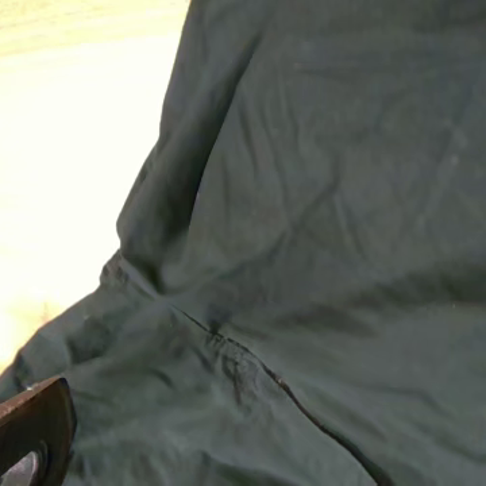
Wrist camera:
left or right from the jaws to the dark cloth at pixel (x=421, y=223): right
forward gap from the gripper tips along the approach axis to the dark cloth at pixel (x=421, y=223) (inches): 5.7
